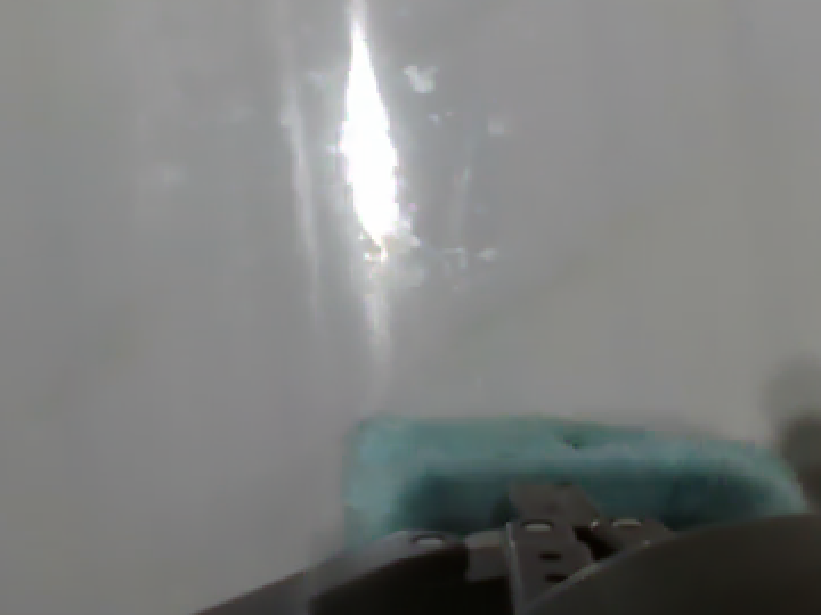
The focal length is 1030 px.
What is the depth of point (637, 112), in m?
0.33
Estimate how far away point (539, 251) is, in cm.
33.2
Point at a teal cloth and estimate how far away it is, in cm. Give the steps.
Location: (432, 470)
Edge pixels: (345, 482), (775, 459)
Size in the image = sqrt((775 - 345)**2 + (482 - 459)**2) = 431 px
Actual size ~ 13.2 cm
Depth = focal length * actual size / size in the image = 1030 * 13.2 / 431 = 31.5 cm
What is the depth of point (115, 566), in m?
0.33
